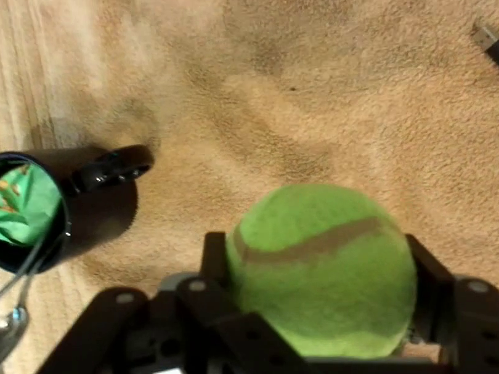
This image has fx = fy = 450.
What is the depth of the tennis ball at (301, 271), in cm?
13.8
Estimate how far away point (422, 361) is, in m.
0.096
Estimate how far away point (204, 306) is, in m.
0.112
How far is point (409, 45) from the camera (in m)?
0.299
